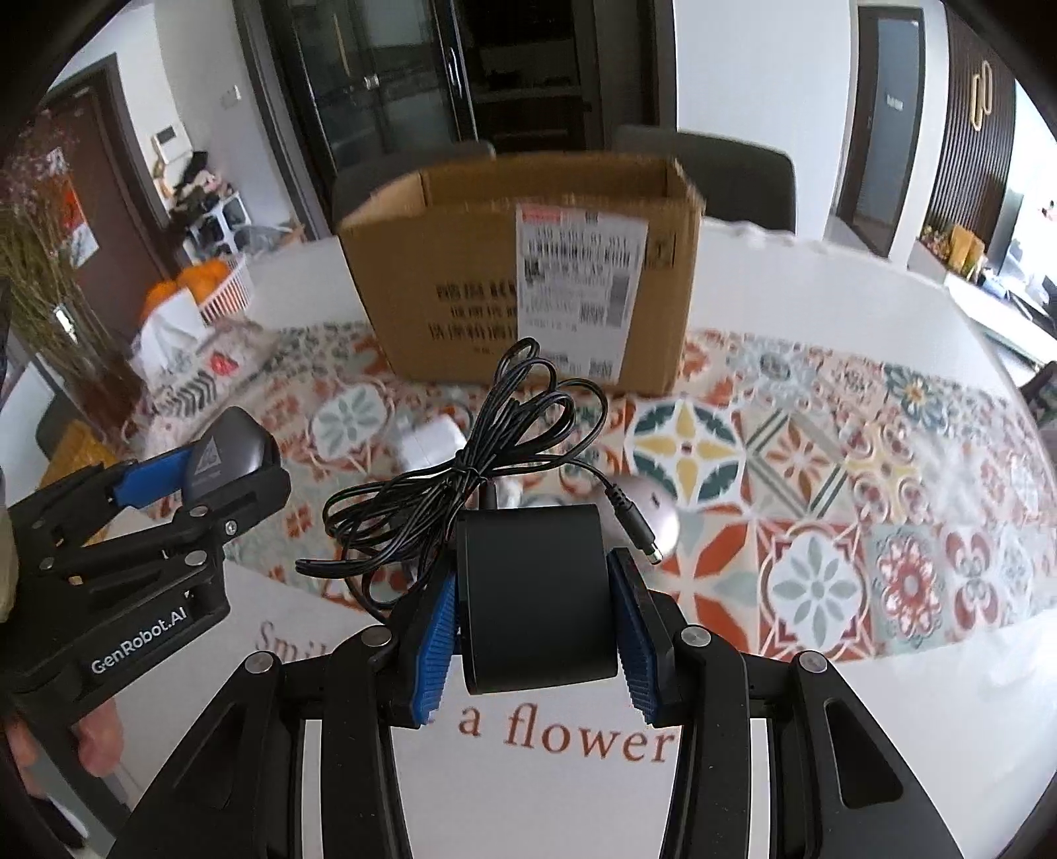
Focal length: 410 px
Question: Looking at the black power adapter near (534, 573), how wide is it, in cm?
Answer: About 4.0 cm across.

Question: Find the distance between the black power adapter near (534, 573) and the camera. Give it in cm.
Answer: Roughly 10.5 cm from the viewpoint.

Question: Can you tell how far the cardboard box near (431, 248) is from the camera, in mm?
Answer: Close to 221 mm.

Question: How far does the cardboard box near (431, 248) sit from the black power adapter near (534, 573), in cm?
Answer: Around 20.5 cm, point to point.

